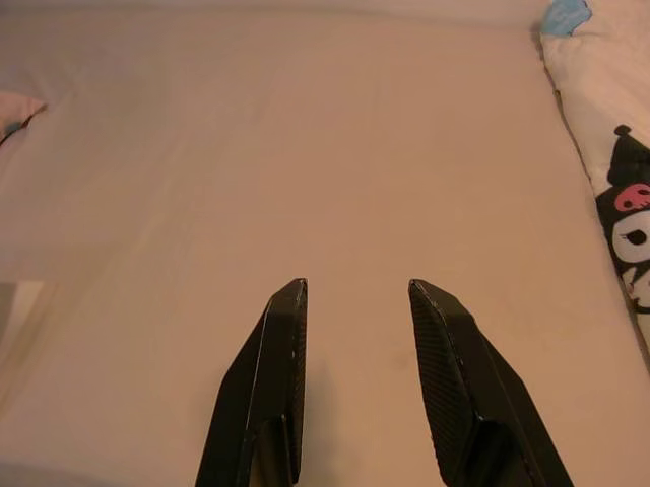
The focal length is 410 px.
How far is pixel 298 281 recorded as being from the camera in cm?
10.5

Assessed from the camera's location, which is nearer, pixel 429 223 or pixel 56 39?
pixel 429 223

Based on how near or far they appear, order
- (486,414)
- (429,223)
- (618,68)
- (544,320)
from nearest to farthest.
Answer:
(486,414) → (544,320) → (429,223) → (618,68)

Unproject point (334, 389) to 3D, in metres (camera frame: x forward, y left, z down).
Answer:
(0.358, -0.008, 0.127)

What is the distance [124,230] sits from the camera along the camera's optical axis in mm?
499

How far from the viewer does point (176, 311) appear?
16.74 inches

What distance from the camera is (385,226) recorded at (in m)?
0.475

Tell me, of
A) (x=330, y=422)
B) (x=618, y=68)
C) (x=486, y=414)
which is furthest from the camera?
(x=618, y=68)

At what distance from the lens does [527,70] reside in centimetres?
68.0

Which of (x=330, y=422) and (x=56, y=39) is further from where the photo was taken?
(x=56, y=39)

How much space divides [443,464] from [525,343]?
1.143ft

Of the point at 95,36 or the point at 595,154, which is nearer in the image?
the point at 595,154

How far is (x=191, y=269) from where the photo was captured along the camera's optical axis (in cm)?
45.5

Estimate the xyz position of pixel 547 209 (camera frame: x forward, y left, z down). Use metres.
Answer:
(0.489, -0.262, -0.038)

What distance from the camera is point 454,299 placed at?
0.099 meters

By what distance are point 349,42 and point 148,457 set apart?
72.4 cm

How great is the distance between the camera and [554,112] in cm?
60.5

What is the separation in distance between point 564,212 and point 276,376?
0.506 metres

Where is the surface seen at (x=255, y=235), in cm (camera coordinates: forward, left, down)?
(47.5, 8.0, -0.6)

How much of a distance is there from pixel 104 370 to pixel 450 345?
408 millimetres

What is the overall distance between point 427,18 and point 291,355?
882 mm

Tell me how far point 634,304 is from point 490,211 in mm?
166

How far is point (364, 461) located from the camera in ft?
1.054
